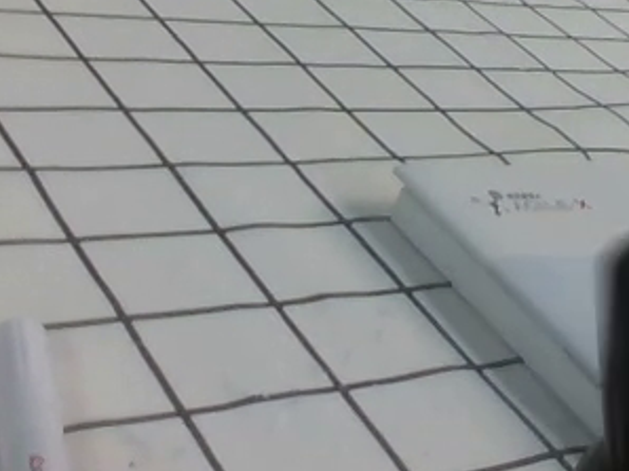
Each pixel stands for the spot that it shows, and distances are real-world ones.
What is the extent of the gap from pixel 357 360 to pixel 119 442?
81 millimetres

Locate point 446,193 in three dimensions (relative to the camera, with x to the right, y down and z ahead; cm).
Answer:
(4.4, -1.4, 42.2)

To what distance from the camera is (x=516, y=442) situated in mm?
346

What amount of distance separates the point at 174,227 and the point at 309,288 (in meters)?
0.047

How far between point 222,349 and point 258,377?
0.045 feet

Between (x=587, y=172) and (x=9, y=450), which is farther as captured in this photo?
(x=587, y=172)

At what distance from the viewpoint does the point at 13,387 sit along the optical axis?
296 millimetres

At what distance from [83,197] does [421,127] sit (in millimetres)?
163

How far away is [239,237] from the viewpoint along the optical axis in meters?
0.402

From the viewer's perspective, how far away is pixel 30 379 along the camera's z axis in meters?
0.298

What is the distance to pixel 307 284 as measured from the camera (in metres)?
0.389

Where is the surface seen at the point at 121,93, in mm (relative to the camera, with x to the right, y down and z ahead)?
(-70, -51, 469)

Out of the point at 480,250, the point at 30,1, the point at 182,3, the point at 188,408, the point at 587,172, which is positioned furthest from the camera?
the point at 182,3

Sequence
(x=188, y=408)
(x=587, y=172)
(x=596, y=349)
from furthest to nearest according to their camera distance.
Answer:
(x=587, y=172), (x=596, y=349), (x=188, y=408)

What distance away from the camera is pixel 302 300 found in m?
0.380

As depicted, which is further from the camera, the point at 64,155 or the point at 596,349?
the point at 64,155

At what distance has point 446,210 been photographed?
0.414 metres

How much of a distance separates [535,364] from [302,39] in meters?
0.235

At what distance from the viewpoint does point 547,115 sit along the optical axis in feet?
1.830

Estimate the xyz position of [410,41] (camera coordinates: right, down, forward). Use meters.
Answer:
(0.045, -0.091, 0.596)

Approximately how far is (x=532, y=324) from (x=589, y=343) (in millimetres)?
19

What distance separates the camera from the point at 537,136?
535 mm

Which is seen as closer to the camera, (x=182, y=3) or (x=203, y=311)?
(x=203, y=311)
